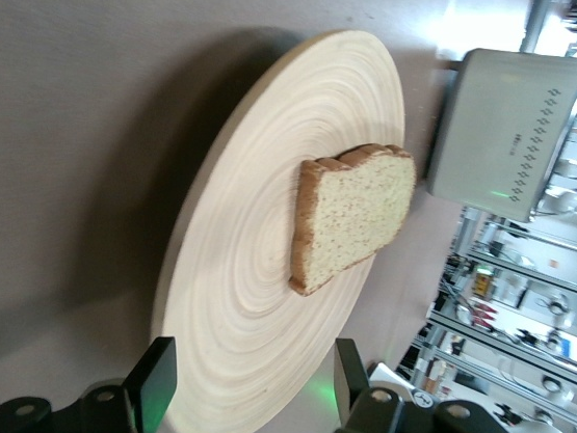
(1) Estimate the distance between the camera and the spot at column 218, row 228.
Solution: about 0.226 meters
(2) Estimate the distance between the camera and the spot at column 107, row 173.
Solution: about 0.182 meters
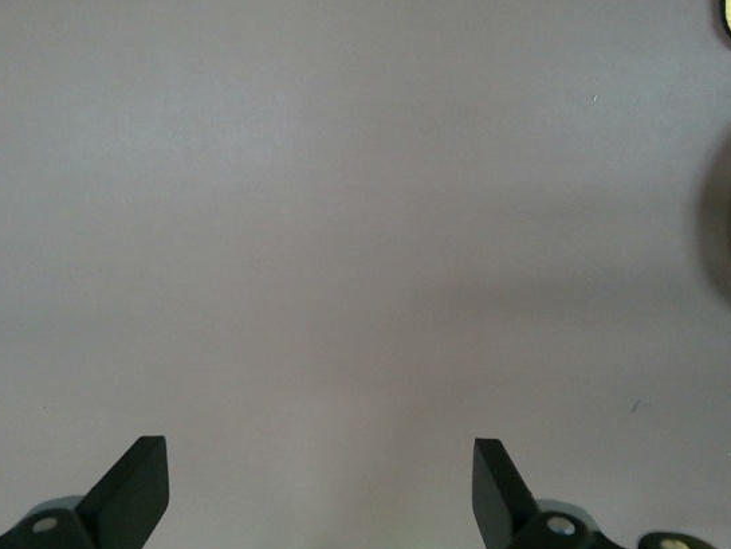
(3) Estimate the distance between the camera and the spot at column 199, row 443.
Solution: about 0.683 meters
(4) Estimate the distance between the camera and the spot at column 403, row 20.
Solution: about 0.567 meters
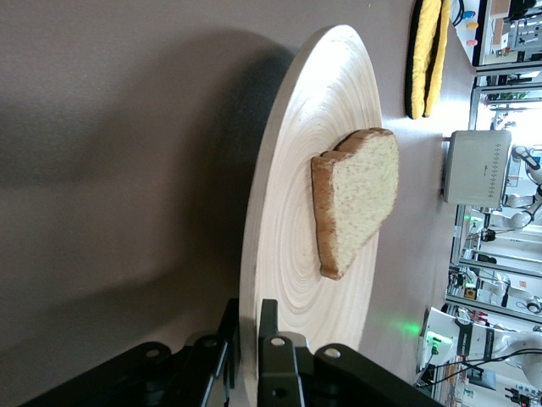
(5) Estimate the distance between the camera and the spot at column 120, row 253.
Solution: about 0.161 meters
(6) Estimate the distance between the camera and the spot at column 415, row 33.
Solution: about 0.547 meters
